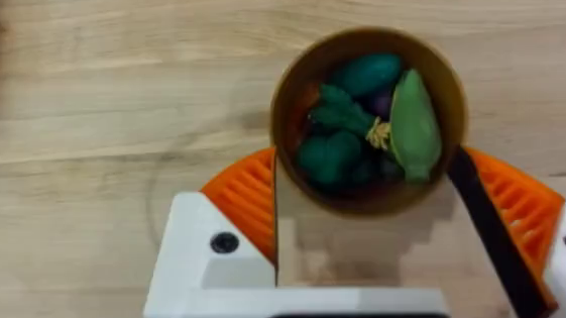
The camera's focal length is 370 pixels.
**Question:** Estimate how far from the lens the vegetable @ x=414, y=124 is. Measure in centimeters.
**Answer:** Approximately 29.8 cm.

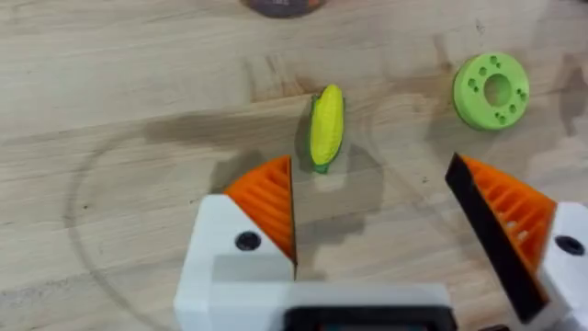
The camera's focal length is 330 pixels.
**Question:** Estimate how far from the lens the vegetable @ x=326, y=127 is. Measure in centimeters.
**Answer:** Approximately 34.3 cm.

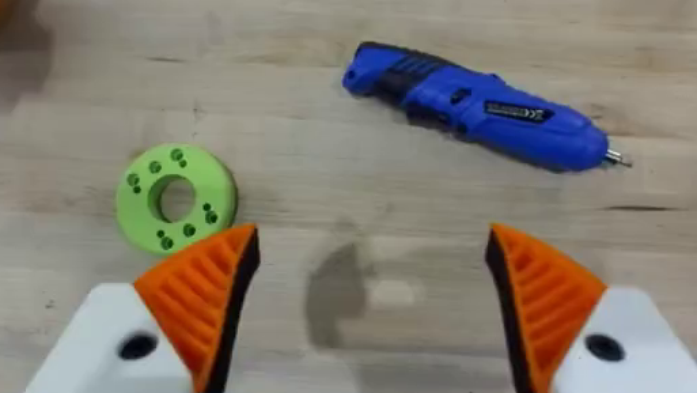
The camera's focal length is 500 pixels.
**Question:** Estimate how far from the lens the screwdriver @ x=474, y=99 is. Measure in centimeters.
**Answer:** Approximately 36.6 cm.

